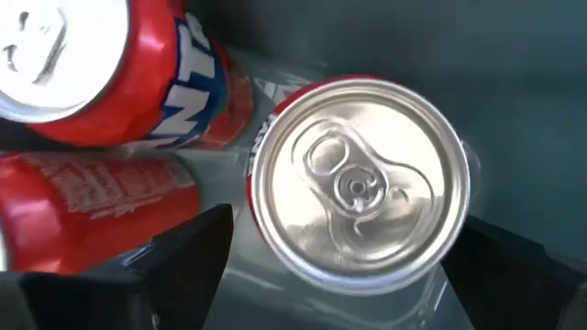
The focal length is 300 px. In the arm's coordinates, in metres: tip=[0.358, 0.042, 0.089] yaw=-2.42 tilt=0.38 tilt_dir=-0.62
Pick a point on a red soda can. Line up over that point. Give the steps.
Red soda can: at (119, 77)
Going straight down, the gripper lands at: (323, 219)
Gap right in the image ≈ -0.056 m
Gap up in the image ≈ 0.044 m
Image right, in the arm's axes = (cos(yaw), sin(yaw)) = (cos(-2.42), sin(-2.42)) = (-0.751, -0.661)
Image up, in the arm's axes = (-sin(yaw), cos(yaw)) = (0.661, -0.751)
Move = gap right × image right + gap up × image up = -0.056 × (-0.751, -0.661) + 0.044 × (0.661, -0.751) = (0.071, 0.004) m
New position = tip + move = (0.358, 0.042) + (0.071, 0.004) = (0.429, 0.046) m
Distance to move = √(0.071² + 0.004²) = 0.071 m
Already lined up (within 0.02 m)? 0.071 ≥ 0.02, so no
